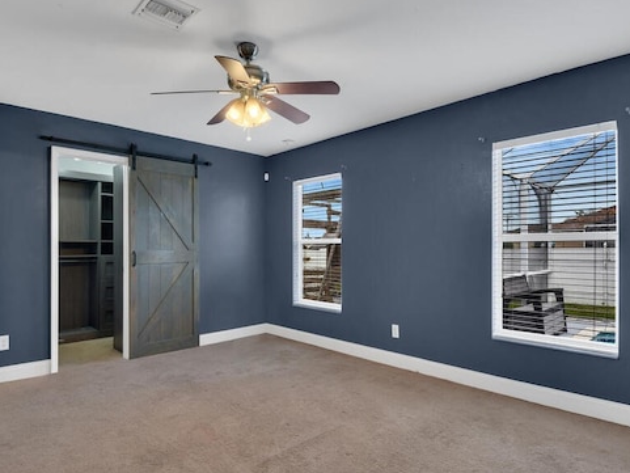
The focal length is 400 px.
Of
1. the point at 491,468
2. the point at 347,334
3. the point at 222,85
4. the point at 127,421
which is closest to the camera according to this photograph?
the point at 491,468

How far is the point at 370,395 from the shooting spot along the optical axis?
347 cm

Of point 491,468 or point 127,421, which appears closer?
point 491,468

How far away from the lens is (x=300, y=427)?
2.79 m

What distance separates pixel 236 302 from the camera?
5.48 meters

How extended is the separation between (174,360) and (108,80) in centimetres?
290

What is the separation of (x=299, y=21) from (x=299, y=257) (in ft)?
11.4

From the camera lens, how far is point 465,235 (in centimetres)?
385

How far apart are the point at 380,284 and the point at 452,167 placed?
1.44 metres

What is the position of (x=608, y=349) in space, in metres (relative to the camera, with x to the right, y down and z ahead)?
(2.15, 0.83, 3.14)

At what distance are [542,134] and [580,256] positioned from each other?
1.01 metres

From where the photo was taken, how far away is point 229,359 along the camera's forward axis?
444cm

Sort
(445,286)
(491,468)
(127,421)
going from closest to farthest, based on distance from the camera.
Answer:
(491,468) → (127,421) → (445,286)

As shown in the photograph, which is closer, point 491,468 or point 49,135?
point 491,468

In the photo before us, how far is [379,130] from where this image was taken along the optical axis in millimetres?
4556

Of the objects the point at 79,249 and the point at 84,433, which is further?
the point at 79,249

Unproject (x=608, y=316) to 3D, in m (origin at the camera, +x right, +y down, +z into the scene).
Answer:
(2.17, 0.60, 3.18)

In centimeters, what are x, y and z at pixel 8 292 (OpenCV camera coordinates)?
(-294, 54, 362)

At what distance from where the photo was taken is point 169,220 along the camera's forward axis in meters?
4.78

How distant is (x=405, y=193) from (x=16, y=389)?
13.6 ft

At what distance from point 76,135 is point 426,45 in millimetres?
3502

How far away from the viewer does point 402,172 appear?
434 cm

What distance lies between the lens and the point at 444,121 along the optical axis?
4.01 m
